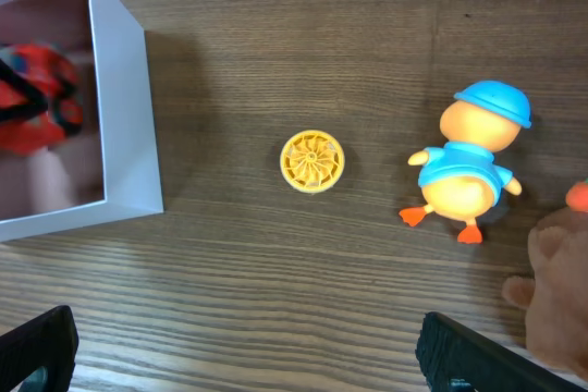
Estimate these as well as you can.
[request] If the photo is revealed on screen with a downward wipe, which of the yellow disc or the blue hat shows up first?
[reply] the blue hat
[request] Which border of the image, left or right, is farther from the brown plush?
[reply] left
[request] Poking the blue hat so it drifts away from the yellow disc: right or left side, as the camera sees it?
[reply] left
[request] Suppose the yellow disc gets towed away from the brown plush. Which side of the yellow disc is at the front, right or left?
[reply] left
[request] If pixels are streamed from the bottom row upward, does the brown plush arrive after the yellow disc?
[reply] no
